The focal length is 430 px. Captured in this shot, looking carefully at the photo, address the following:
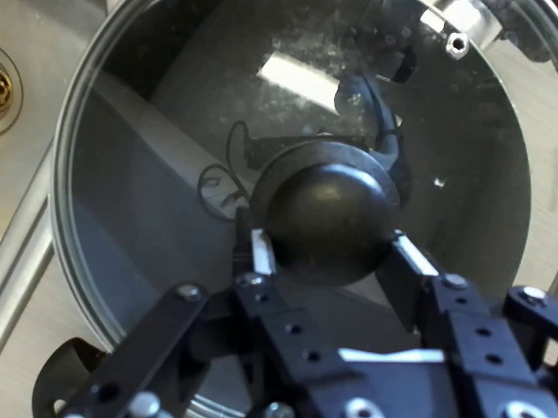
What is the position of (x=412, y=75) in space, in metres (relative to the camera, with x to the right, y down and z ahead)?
(0.060, -0.061, 0.198)

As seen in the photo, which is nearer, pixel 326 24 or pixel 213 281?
pixel 326 24

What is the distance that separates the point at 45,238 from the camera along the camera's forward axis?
0.32m

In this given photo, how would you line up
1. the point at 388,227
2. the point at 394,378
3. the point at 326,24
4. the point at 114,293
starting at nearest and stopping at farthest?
the point at 394,378 → the point at 388,227 → the point at 326,24 → the point at 114,293

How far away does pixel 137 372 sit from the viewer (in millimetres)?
86

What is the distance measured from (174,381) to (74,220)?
13.9 centimetres

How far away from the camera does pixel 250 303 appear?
0.11m

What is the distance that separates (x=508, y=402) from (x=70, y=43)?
0.51 metres

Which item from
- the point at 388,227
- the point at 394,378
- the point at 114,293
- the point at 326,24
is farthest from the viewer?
the point at 114,293

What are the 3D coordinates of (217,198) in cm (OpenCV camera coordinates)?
(-3.0, -0.5, 20.5)

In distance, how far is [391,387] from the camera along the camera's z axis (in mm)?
90

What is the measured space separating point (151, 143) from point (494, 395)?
0.17 metres

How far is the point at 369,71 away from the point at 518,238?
4.43 inches

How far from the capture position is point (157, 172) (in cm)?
20.5

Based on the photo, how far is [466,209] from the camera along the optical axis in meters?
0.22

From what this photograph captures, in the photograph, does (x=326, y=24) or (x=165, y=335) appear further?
(x=326, y=24)

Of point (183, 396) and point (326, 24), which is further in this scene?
point (326, 24)

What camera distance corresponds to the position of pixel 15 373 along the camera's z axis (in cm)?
35.5

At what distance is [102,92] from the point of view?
0.20 metres

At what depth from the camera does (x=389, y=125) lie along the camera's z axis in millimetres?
202

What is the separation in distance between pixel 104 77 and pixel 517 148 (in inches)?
7.71

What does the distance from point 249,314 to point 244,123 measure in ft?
0.37

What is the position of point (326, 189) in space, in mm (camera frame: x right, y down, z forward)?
(17, -7, 154)
